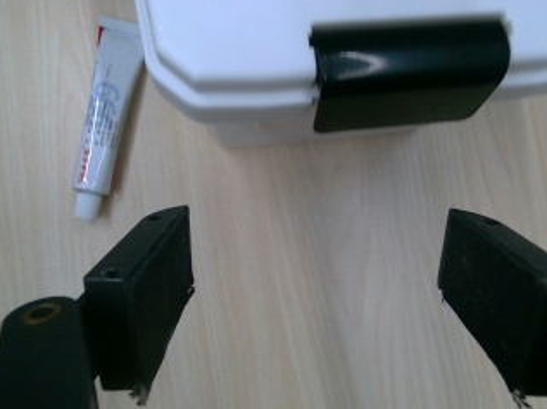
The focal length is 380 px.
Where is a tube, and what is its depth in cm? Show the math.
Location: (102, 114)
Edges: (93, 217), (124, 21)
Apparent size = sqrt((124 - 93)^2 + (217 - 21)^2) = 198 px
Physical size ≈ 13.3 cm
Distance = focal length * physical size / apparent size = 380 * 13.3 / 198 = 25.5 cm
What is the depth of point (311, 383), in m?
0.260
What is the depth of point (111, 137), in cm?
23.7
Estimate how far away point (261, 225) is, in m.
0.262
